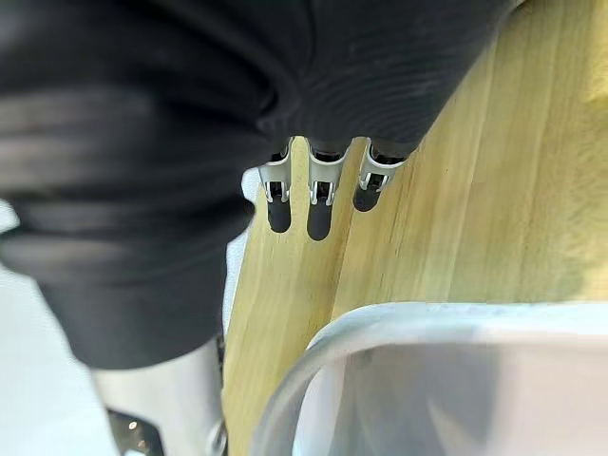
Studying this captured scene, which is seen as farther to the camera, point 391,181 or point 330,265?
point 330,265

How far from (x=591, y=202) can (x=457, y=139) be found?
0.066 m

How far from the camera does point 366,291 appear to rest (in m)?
0.192

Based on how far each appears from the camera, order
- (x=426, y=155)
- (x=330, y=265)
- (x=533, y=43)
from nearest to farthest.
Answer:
(x=533, y=43) → (x=426, y=155) → (x=330, y=265)

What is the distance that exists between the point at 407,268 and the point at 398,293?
0.015 metres

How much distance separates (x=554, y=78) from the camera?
0.324 feet

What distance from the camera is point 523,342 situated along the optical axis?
102mm

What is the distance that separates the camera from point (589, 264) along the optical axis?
84mm

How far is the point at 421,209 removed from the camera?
0.522 ft

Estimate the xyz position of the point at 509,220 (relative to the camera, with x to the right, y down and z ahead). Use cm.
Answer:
(8.2, -0.7, 11.0)

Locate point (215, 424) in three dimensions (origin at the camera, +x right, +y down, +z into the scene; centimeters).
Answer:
(-2.0, 4.5, 6.9)

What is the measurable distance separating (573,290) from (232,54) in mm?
113

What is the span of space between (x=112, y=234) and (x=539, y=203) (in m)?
0.128

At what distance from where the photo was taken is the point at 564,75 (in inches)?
3.77

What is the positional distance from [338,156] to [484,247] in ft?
0.233

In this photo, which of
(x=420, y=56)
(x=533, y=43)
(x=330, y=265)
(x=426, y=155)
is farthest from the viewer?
(x=330, y=265)

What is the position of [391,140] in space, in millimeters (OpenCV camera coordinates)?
(26, -27, 78)

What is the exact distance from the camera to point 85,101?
3.4 centimetres

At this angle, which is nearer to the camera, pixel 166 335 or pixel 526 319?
pixel 166 335

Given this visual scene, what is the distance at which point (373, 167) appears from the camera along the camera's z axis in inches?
4.79

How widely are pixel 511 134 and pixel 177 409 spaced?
0.477 feet

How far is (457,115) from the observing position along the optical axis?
0.454 feet

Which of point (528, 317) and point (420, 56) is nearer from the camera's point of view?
point (420, 56)
